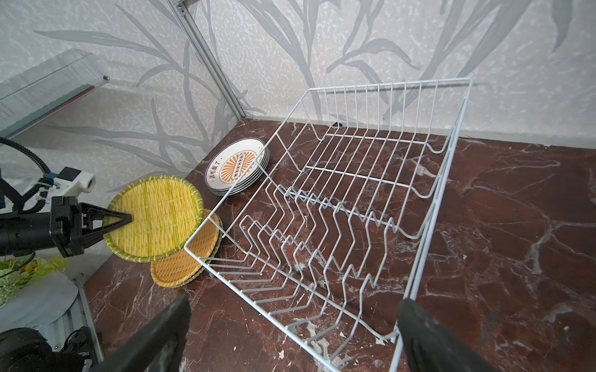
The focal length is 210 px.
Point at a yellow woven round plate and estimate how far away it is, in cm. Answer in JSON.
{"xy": [162, 200], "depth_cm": 44.9}
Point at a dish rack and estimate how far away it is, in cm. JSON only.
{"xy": [330, 233], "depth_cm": 40.3}
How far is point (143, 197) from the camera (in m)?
0.442
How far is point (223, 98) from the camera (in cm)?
84.6
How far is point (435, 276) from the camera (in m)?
0.303
